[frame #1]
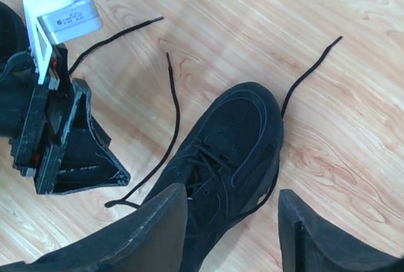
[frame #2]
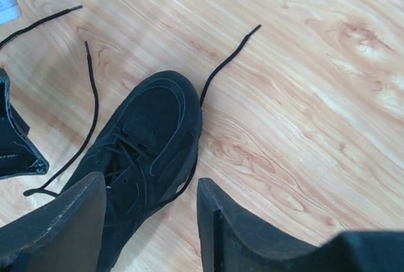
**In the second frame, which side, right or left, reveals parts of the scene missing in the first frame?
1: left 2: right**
2

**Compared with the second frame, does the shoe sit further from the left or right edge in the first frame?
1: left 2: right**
1

